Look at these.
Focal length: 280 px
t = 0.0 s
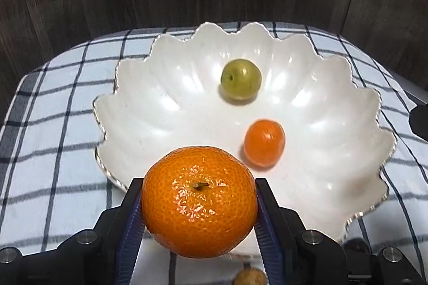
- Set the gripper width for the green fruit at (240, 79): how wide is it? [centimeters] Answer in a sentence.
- The estimated width of the green fruit at (240, 79) is 4.6cm.
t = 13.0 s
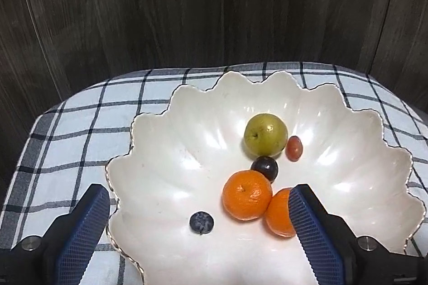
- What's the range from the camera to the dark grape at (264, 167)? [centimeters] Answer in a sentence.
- The dark grape at (264, 167) lies at roughly 26.8cm from the camera.
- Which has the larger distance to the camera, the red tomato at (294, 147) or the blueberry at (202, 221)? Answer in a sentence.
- Looking at the red tomato at (294, 147) and the blueberry at (202, 221), the one further back is the red tomato.
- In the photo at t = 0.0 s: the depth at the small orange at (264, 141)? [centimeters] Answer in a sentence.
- The scene depth at the small orange at (264, 141) is 24.6cm.
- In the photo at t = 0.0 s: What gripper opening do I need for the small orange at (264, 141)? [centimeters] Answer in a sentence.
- Width-wise, the small orange at (264, 141) comes in at 3.9cm.
